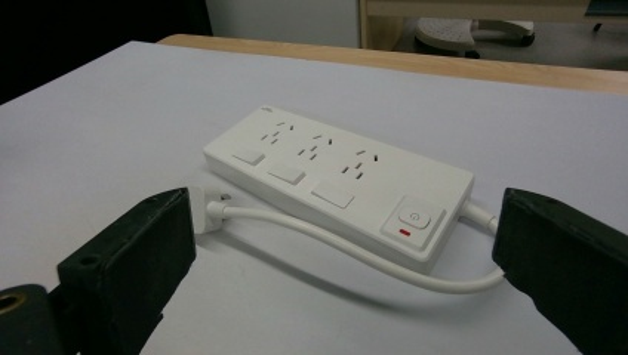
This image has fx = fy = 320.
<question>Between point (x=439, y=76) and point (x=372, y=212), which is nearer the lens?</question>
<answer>point (x=372, y=212)</answer>
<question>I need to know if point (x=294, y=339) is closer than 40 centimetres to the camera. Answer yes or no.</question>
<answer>Yes</answer>
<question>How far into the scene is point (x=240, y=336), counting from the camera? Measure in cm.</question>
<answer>18.9</answer>
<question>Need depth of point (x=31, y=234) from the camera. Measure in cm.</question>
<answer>27.5</answer>
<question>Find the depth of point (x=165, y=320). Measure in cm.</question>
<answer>20.2</answer>
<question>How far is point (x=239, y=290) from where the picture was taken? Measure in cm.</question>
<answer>21.1</answer>
